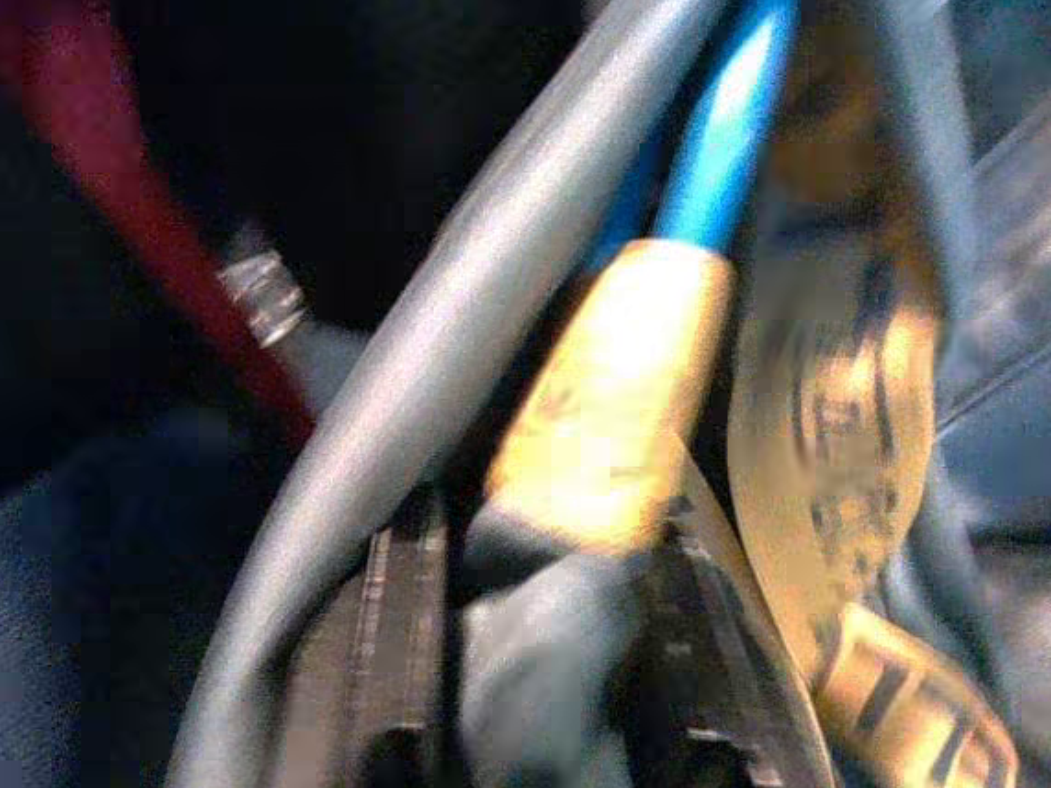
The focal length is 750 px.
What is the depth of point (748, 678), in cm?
6.5
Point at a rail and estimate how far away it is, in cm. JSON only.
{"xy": [482, 337], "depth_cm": 7.5}
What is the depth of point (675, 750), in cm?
6.3
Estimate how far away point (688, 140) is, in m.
0.084
